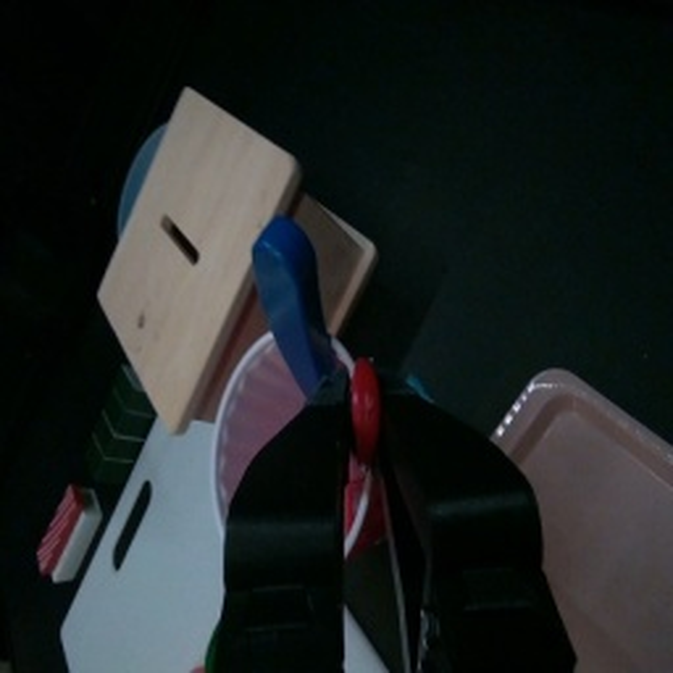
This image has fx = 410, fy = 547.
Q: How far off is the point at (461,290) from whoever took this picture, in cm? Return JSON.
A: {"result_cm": 30.3}
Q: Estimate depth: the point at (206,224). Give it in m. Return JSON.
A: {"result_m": 0.286}
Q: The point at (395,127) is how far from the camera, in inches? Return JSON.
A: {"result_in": 14.5}
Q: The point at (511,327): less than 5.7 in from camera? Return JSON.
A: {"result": false}
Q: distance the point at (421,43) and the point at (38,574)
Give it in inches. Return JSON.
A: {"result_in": 26.8}
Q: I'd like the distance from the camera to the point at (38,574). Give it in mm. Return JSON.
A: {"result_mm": 557}
